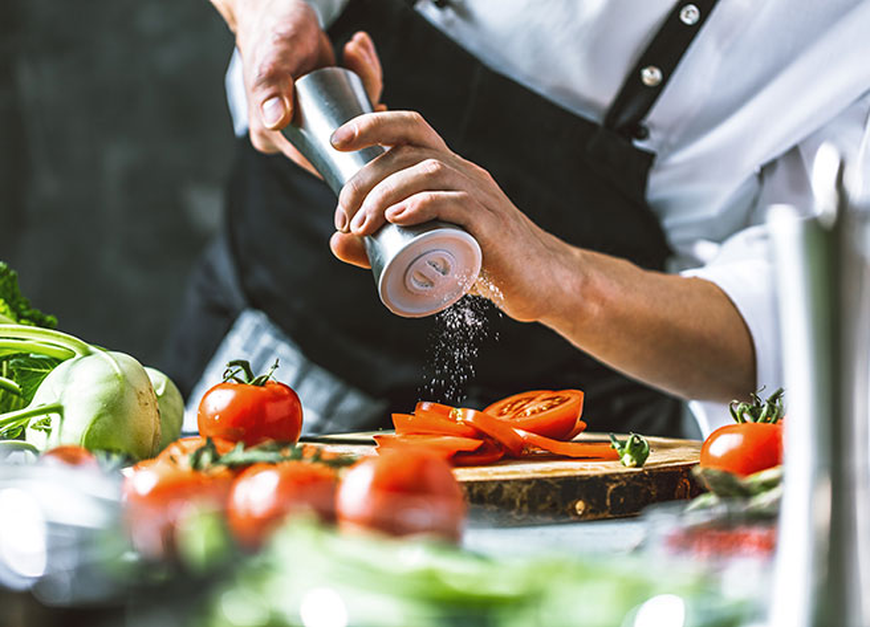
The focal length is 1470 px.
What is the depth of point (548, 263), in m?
1.010
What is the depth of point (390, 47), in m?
1.217
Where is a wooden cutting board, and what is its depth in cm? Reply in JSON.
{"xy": [564, 481], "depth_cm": 83.3}
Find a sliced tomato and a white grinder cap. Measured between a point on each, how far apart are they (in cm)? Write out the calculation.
Sliced tomato: pixel (430, 443), depth ~ 87.4 cm
White grinder cap: pixel (430, 272), depth ~ 87.0 cm
Difference across the image ~ 10.1 cm
Depth difference = 87.4 - 87.0 = 0.4 cm
Straight-line distance = sqrt(difference across the image**2 + depth difference**2) = sqrt(10.1**2 + 0.4**2) = 10.1 cm
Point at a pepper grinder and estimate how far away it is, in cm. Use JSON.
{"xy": [391, 248], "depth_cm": 85.6}
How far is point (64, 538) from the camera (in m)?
0.579
